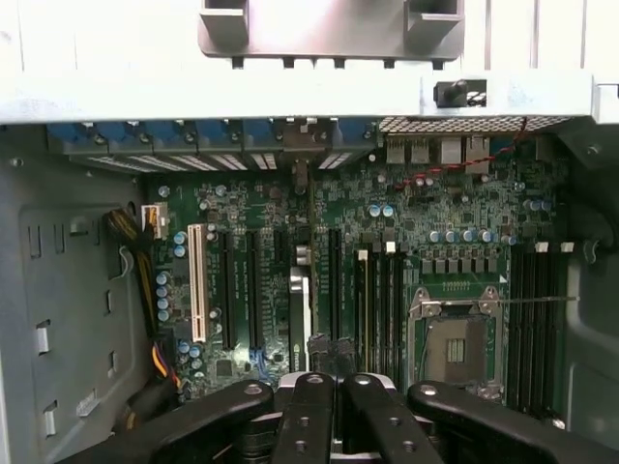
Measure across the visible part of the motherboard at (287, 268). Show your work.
Actual size ≈ 27.4 cm
Edges: (156, 268), (511, 268)
Apparent size = 511 − 156 = 355 px
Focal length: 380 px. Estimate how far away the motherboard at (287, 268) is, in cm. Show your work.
Depth = focal length × actual size ÷ apparent size = 380 × 27.4 ÷ 355 = 29.3 cm
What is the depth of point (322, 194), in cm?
28.7
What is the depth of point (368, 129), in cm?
17.3
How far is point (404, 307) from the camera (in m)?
0.295
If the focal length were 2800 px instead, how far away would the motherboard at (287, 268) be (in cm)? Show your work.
Depth = focal length × actual size ÷ apparent size = 2800 × 27.4 ÷ 355 = 216.1 cm
